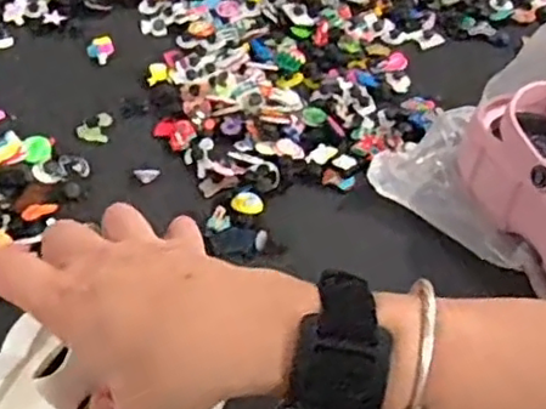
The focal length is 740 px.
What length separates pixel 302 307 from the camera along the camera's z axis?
28.4 cm

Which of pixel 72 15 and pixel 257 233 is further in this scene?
pixel 72 15

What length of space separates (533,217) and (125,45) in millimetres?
408

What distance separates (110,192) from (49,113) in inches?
4.60

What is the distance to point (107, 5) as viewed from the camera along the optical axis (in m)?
0.741

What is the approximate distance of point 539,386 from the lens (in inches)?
10.70

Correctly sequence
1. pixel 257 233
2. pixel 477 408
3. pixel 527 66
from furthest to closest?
pixel 527 66 > pixel 257 233 > pixel 477 408

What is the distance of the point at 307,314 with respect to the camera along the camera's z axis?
281mm

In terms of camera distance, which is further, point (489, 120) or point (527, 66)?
point (527, 66)

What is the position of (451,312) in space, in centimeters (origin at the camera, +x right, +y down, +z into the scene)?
(7.0, 4.2, 28.9)

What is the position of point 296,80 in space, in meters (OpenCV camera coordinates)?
(0.021, -0.114, 0.669)

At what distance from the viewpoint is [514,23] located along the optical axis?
746 millimetres

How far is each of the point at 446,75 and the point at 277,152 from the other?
0.195 m

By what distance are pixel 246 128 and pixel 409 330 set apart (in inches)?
14.43

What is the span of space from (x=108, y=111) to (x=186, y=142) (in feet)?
0.289

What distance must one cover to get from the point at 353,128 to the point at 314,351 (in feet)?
1.260

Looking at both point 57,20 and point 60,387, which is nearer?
point 60,387

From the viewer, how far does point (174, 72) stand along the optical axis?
2.213 ft

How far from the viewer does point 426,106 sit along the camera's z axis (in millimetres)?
650

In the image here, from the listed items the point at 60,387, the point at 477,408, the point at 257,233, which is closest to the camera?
the point at 477,408

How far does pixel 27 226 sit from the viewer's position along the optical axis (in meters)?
0.551

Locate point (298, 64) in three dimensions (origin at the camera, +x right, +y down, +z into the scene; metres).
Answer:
(0.024, -0.132, 0.684)

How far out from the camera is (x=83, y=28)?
0.719 metres
